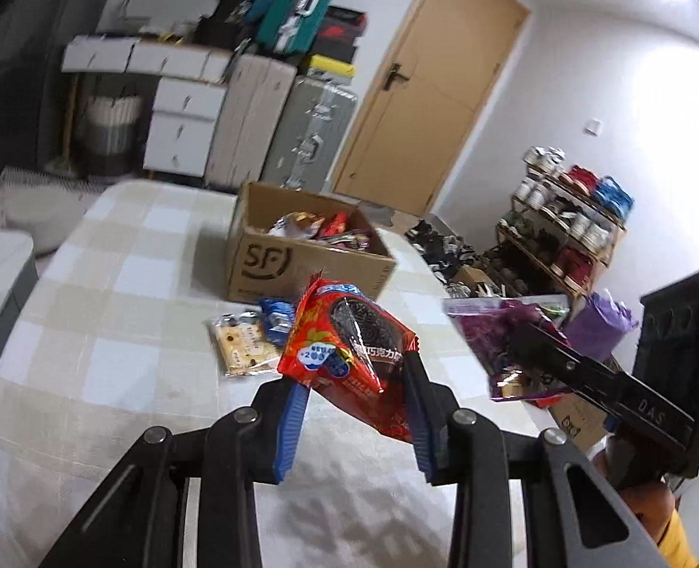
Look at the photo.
Q1. Tell me the distance between the camera and the point at column 269, row 419.
A) 3.0in
B) 1.5in
A1. A

Q2. depth check: the point at column 611, row 350 vs the point at column 599, row 163, which is farther
A) the point at column 611, row 350
B) the point at column 599, row 163
A2. B

Q3. Is the point at column 172, row 259 farther from the camera than the point at column 600, row 247, or is it the other way around?
A) the point at column 600, row 247
B) the point at column 172, row 259
A3. A

Q4. Which object, the point at column 330, row 510 or the point at column 136, row 241, has more distance to the camera?
A) the point at column 136, row 241
B) the point at column 330, row 510
A4. A

Q5. How far off is the point at column 172, row 259 from the point at column 330, row 510?
A) 14.4in
B) 45.7in
C) 25.7in
D) 81.3in
A5. A

